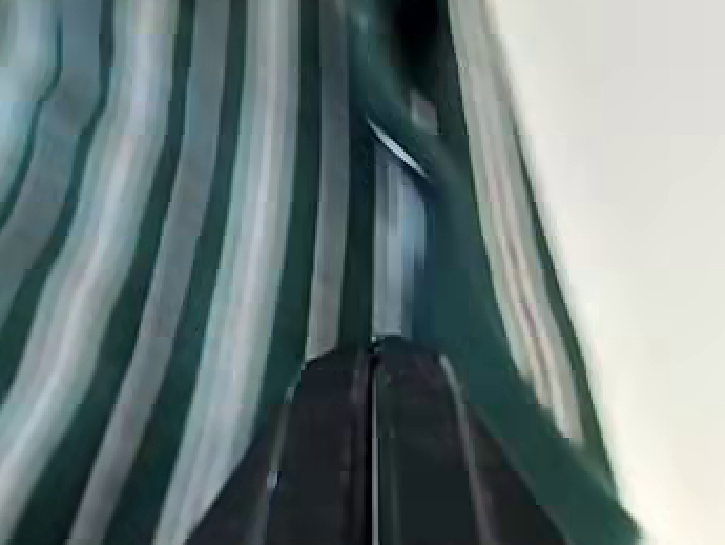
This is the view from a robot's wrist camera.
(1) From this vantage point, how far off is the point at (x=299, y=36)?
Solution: 0.213 metres
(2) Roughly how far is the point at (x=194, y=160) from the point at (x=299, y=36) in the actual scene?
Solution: 0.057 metres
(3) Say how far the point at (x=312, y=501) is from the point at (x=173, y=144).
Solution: 0.156 metres
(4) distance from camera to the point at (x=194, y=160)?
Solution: 0.192 metres
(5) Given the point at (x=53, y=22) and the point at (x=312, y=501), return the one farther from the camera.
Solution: the point at (x=53, y=22)
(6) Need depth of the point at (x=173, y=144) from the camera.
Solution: 0.196 metres
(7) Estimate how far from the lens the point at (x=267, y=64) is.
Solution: 0.208 metres
